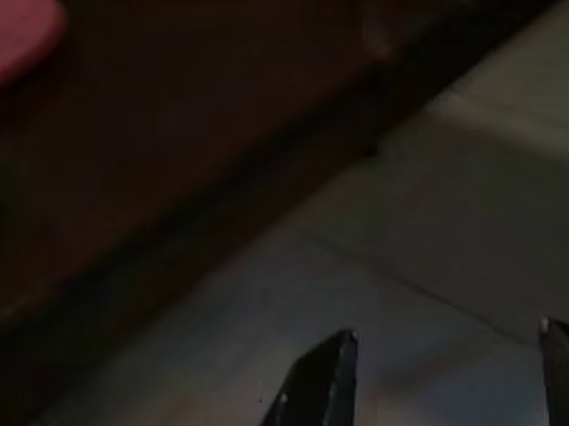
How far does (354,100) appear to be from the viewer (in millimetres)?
429

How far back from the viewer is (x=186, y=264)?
386 millimetres

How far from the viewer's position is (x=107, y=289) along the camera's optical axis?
353 millimetres

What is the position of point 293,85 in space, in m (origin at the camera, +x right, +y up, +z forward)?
(0.007, 0.074, 0.427)

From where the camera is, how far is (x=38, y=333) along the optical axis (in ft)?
1.095

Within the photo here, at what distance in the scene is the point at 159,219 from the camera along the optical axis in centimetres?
35.8

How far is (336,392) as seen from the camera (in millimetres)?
91

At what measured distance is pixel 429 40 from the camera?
1.499ft

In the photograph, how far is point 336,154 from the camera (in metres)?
0.440

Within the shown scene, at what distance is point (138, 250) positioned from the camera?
0.354 meters

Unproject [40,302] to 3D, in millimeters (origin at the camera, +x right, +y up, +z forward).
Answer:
(-103, -39, 327)
